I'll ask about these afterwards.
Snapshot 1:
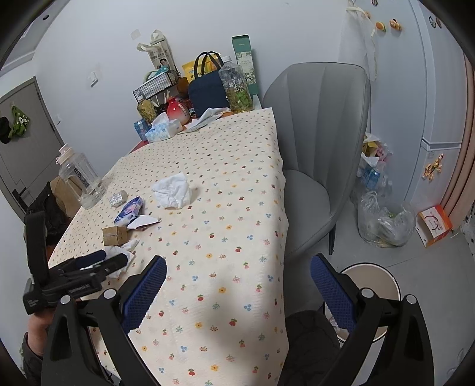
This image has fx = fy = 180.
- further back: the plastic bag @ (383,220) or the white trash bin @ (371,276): the plastic bag
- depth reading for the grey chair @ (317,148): 62.3 centimetres
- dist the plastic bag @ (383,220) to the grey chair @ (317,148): 53.3 centimetres
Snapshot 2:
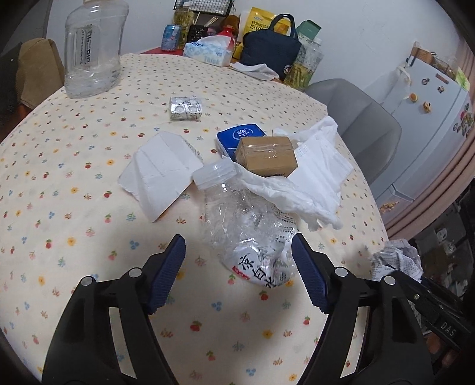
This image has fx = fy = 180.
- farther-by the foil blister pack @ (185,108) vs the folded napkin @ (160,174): 8.8 centimetres
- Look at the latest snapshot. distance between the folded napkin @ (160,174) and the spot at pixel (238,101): 25.6 centimetres
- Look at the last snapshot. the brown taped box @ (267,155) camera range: 14.3 centimetres
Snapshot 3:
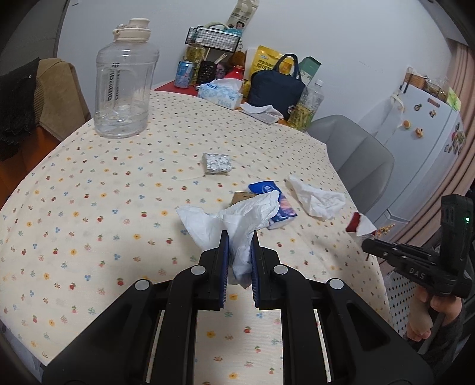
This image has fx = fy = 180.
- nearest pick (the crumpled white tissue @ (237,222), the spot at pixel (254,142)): the crumpled white tissue @ (237,222)
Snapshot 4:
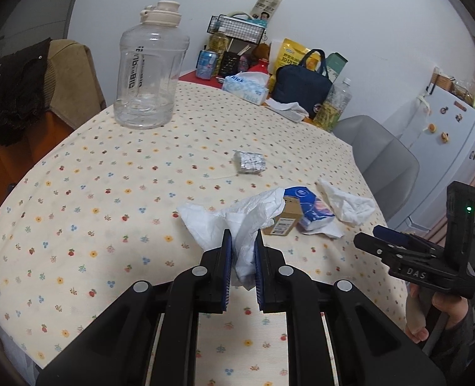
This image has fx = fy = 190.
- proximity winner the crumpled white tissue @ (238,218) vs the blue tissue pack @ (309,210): the crumpled white tissue
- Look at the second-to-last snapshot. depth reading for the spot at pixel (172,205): 22.1 centimetres
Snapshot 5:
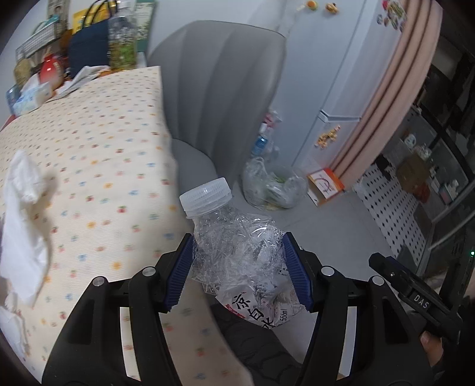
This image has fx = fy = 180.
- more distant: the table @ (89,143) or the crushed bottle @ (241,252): the table
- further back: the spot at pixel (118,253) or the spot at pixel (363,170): the spot at pixel (363,170)
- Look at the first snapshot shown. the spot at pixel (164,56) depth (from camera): 70.1 centimetres
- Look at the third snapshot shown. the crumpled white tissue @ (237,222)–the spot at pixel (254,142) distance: 35.1 centimetres
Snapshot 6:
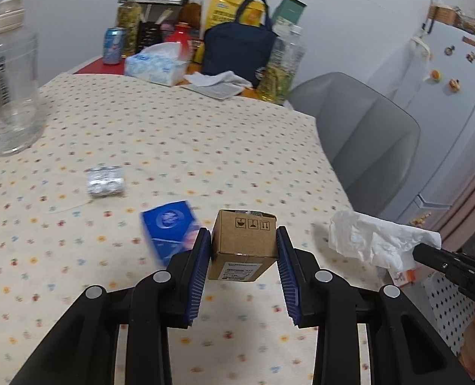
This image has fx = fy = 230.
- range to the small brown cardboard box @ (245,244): 11.4 centimetres
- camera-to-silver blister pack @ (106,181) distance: 22.3 centimetres
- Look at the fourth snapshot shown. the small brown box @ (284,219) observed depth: 20.5 centimetres
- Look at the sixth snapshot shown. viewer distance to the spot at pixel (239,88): 60.0 centimetres
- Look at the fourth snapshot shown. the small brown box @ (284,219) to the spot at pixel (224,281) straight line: 14.3 centimetres
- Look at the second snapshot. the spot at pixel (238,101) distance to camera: 31.7 centimetres
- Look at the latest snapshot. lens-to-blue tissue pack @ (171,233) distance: 20.7 centimetres
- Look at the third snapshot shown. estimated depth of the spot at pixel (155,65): 25.5 centimetres
